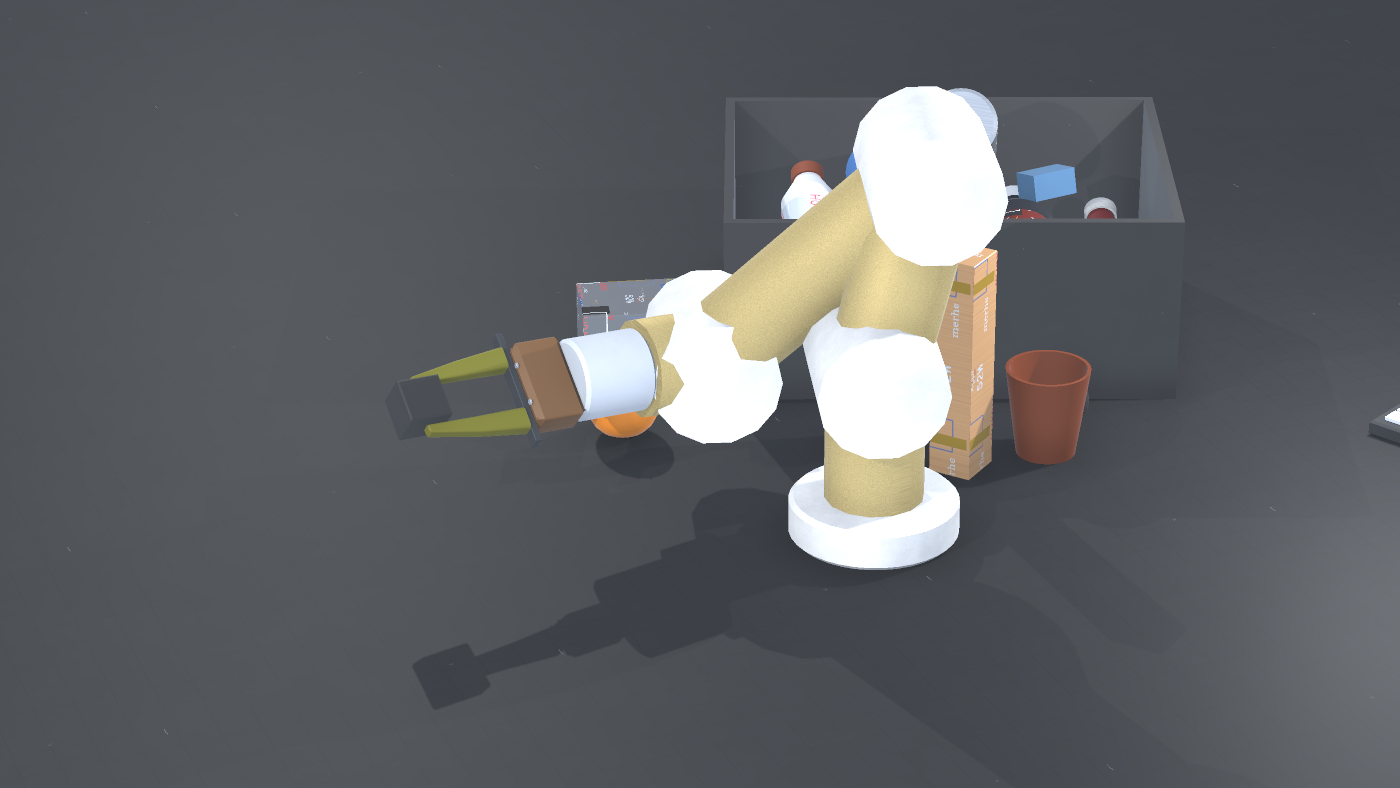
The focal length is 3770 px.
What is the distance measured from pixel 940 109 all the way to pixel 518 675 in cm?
55.4

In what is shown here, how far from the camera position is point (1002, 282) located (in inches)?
129.58

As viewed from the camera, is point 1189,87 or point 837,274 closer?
point 837,274

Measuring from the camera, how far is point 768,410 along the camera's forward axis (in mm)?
3119

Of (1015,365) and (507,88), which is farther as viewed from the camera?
(507,88)

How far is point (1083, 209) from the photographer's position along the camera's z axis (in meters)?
3.576

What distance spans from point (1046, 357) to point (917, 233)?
346 millimetres

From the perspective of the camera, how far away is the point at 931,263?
2.949m

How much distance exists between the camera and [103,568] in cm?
306.7

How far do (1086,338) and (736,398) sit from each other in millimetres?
373

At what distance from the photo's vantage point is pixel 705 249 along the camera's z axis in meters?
3.645

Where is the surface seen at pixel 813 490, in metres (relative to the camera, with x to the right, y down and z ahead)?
(0.094, 0.080, 3.106)

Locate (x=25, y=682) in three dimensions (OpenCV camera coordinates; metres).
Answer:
(-0.519, 0.222, 2.901)

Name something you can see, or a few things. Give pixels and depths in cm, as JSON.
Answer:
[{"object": "box", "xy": [968, 369], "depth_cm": 315.3}]

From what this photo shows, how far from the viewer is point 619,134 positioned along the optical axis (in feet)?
12.849

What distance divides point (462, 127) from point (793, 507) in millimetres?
985

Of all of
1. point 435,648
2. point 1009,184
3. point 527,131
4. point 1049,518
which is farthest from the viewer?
point 527,131

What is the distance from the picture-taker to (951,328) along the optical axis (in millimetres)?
3147
